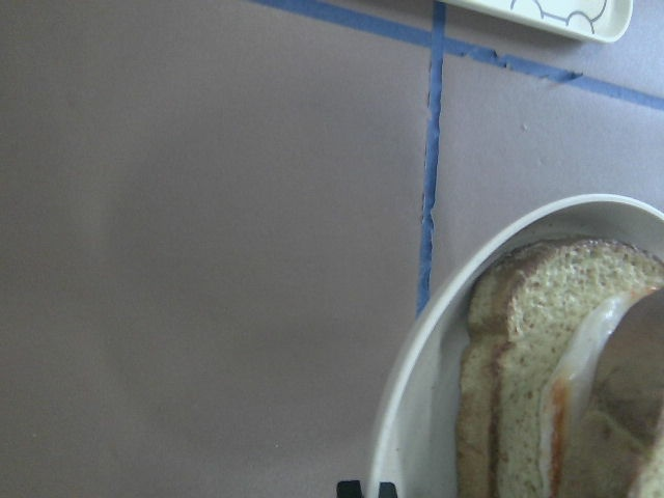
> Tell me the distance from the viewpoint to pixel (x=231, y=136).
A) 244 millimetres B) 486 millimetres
A)
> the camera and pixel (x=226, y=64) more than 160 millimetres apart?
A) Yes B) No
A)
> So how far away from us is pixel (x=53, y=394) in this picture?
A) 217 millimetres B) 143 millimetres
A)
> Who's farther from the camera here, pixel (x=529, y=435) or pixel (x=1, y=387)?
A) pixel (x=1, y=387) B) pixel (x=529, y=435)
A)
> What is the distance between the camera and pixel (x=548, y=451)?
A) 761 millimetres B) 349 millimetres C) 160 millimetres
C)
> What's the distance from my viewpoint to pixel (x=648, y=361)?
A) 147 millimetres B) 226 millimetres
A)
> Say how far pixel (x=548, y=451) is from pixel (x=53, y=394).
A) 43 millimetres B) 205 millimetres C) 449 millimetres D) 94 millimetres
B)
